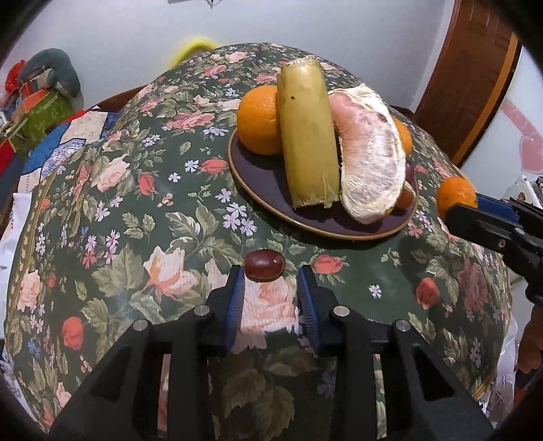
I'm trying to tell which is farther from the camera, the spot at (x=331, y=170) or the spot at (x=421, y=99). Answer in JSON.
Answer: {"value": "spot at (x=421, y=99)"}
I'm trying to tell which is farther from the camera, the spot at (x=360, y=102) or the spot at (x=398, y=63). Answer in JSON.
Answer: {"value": "spot at (x=398, y=63)"}
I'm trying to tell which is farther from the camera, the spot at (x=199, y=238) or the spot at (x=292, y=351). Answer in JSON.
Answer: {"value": "spot at (x=199, y=238)"}
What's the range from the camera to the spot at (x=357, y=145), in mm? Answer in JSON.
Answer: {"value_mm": 135}
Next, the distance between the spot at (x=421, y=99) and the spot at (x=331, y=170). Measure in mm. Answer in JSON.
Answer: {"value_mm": 2410}
